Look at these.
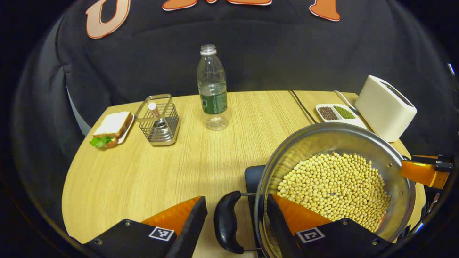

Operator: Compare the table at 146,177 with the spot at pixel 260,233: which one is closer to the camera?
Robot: The spot at pixel 260,233
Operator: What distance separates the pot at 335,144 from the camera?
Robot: 0.208m
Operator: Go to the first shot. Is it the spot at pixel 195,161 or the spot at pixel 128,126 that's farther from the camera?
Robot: The spot at pixel 128,126
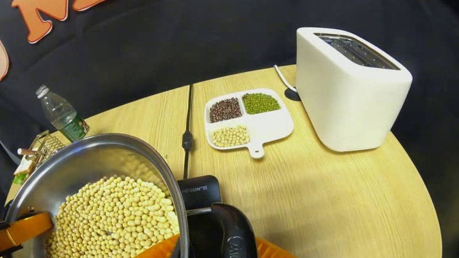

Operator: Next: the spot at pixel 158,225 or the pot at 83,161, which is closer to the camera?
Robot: The spot at pixel 158,225
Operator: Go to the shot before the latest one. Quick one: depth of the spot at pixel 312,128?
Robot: 0.197m
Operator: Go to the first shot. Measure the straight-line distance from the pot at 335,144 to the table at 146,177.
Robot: 0.359m
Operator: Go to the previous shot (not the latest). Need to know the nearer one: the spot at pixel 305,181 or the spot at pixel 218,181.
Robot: The spot at pixel 305,181
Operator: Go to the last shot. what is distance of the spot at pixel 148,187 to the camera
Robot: 0.183m
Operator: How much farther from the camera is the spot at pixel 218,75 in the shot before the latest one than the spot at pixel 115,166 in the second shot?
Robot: 0.072m
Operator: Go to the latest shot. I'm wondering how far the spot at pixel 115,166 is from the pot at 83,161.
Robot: 0.045m
